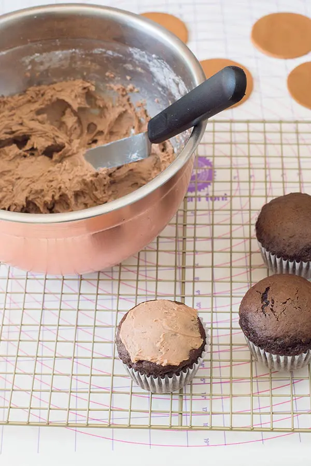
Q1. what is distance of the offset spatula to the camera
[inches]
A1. It's 29.2 inches away.

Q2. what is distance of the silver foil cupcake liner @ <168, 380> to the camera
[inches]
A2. It's 29.4 inches away.

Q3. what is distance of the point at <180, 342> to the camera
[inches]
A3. It's 29.2 inches away.

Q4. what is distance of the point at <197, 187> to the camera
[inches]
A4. It's 35.7 inches away.

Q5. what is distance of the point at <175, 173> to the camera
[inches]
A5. It's 28.7 inches away.

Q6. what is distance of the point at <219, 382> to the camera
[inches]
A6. It's 30.5 inches away.

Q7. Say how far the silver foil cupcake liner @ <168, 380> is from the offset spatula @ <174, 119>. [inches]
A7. Somewhere around 8.5 inches.

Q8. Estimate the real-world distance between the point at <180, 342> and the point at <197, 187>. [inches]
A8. That's roughly 8.5 inches.

